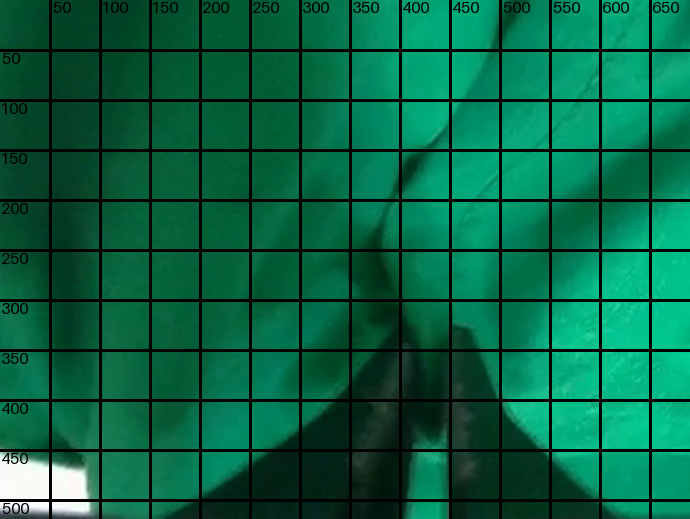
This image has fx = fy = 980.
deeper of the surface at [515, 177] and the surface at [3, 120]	The surface at [515, 177]
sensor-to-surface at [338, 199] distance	5.4 in
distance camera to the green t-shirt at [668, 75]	5.7 in
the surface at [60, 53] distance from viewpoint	4.1 in
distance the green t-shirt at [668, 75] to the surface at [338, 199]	2.1 in
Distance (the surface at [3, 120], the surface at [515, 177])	2.9 in
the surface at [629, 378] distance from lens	6.8 in
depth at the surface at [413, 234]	5.9 in
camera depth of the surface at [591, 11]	5.3 in
